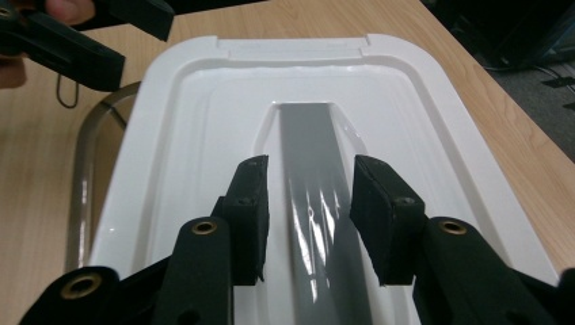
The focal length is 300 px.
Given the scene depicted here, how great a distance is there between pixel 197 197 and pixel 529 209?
0.304 metres

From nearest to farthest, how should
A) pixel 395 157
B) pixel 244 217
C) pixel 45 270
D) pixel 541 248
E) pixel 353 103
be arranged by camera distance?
pixel 244 217 < pixel 541 248 < pixel 395 157 < pixel 353 103 < pixel 45 270

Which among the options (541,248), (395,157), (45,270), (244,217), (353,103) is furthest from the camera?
(45,270)

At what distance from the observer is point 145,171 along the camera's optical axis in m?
0.111

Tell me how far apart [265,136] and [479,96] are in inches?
12.50

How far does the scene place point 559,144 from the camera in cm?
107.5

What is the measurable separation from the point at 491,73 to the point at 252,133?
1.480 meters

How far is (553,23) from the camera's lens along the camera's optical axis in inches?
40.64

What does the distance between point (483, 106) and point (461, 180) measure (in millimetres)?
277

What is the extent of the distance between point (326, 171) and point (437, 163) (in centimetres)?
4.9

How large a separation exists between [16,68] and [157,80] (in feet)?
0.417

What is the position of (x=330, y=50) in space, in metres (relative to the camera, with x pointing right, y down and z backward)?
(0.026, -0.066, -0.175)

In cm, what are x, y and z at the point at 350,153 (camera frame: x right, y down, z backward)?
(2.8, -0.4, -12.9)

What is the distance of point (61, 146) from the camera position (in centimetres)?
30.1

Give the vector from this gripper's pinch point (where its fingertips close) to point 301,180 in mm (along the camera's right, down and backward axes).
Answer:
(-3, 1, -5)

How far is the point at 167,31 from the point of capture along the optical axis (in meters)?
0.202

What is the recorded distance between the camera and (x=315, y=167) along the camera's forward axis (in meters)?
0.123

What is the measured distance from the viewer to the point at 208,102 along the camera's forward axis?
0.156m

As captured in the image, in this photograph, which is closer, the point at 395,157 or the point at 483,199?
the point at 483,199

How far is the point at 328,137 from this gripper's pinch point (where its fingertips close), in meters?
0.032

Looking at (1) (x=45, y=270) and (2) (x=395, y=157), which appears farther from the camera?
(1) (x=45, y=270)

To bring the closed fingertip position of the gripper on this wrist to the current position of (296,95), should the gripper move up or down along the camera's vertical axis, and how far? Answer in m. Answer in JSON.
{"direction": "up", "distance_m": 0.043}

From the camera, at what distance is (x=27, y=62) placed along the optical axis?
0.363m

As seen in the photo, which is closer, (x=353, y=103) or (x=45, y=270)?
(x=353, y=103)

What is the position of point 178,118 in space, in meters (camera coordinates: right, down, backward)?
(-0.054, -0.022, -0.146)

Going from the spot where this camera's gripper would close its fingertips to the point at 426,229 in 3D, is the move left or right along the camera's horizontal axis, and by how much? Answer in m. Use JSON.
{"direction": "right", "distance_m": 0.023}

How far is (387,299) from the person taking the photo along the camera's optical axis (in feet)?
0.296
